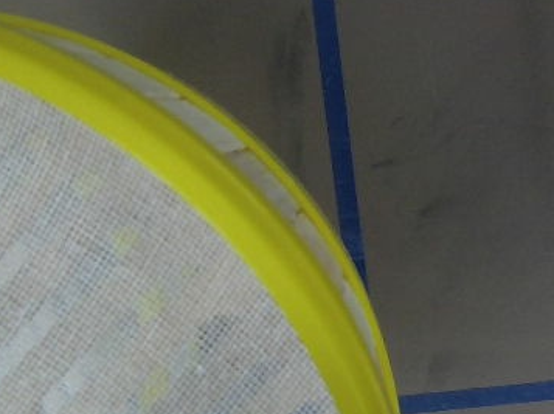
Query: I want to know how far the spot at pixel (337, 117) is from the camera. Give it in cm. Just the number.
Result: 33.4
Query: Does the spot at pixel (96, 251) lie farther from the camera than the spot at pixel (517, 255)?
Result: no
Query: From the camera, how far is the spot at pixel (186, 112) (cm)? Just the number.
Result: 12.0
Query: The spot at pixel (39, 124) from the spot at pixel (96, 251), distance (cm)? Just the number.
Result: 3.0
